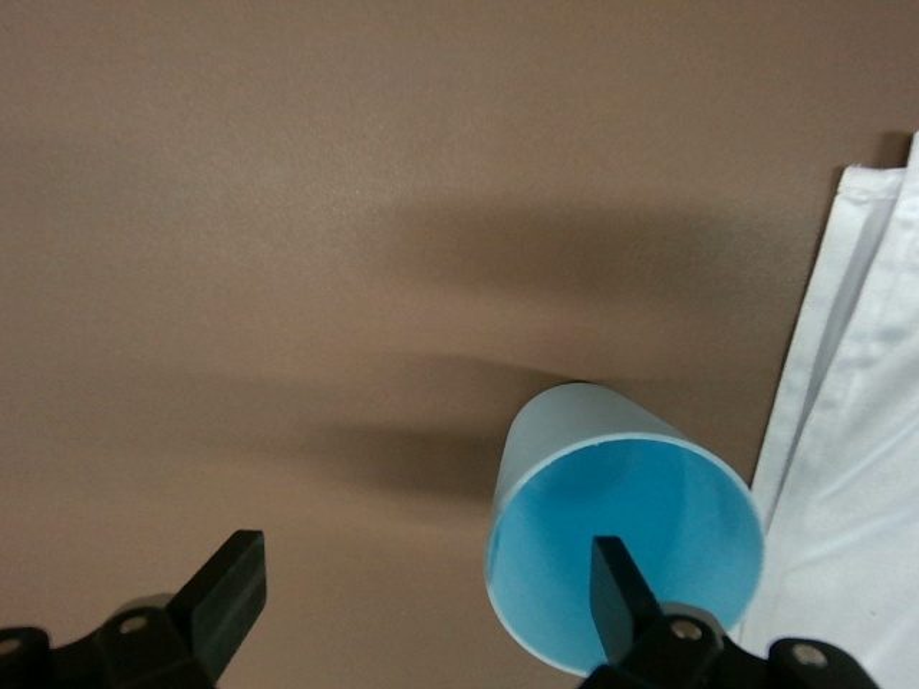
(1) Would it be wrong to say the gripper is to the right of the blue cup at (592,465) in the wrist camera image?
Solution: yes
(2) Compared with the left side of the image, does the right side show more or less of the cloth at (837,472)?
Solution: more
